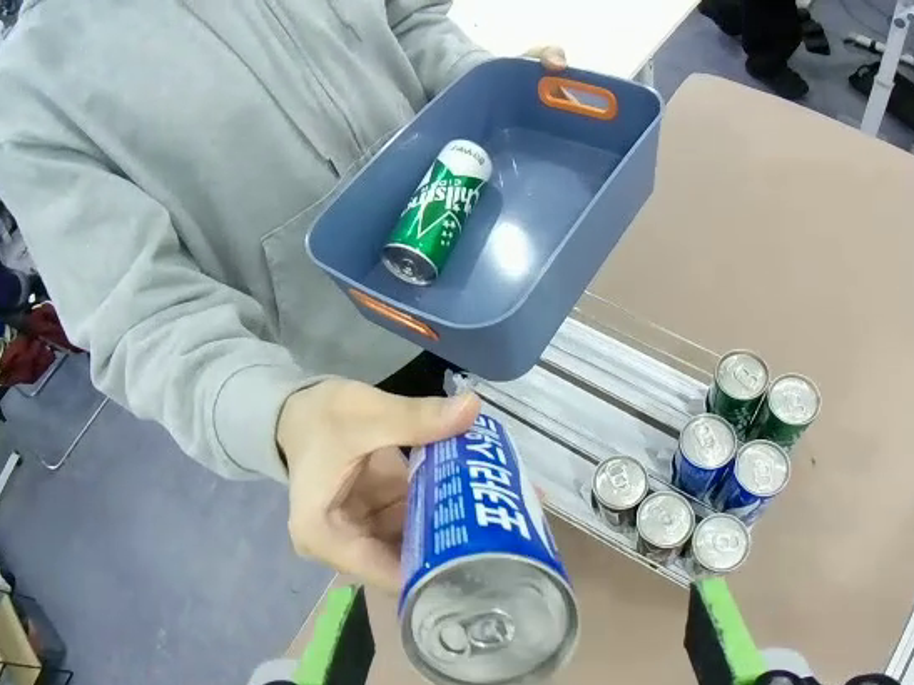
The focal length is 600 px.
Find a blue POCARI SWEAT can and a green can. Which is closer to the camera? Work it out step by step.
Blue POCARI SWEAT can: pixel (478, 562), depth ≈ 17.8 cm
Green can: pixel (436, 211), depth ≈ 47.5 cm
Compare the depths: 17.8 < 47.5
Closer to the camera: blue POCARI SWEAT can
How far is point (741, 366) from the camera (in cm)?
54.3
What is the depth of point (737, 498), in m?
0.53
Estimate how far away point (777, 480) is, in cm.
49.8
